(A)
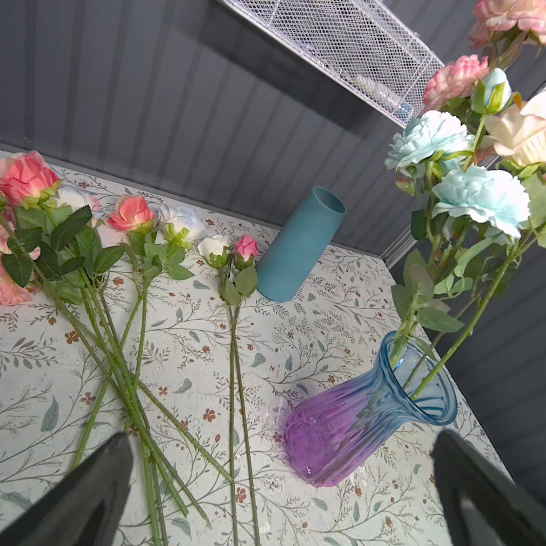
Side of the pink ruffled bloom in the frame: right.
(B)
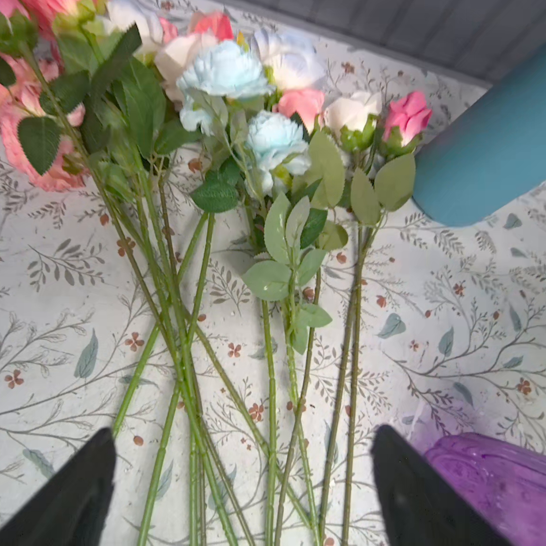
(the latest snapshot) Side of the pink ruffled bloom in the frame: right.
